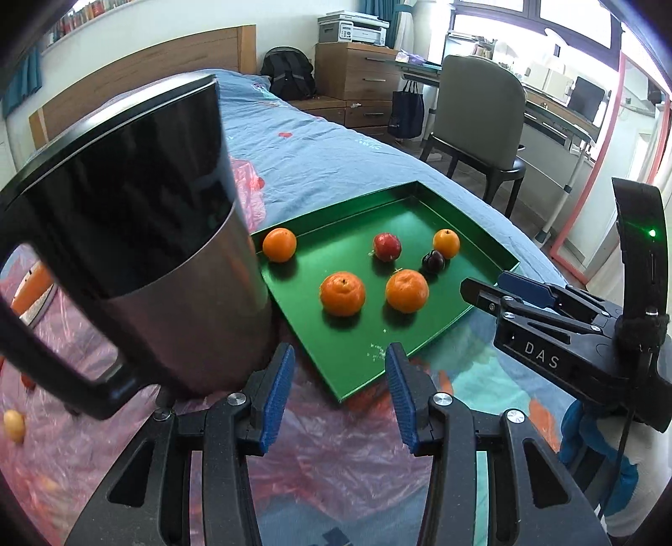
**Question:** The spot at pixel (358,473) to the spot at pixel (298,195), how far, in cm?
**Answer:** 38.1 cm

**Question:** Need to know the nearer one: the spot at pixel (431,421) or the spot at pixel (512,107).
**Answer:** the spot at pixel (431,421)

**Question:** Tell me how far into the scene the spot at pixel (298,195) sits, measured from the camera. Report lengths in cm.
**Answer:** 39.5 cm

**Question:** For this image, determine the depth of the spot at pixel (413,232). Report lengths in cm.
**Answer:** 35.8 cm

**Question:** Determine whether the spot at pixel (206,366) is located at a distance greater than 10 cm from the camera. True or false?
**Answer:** true

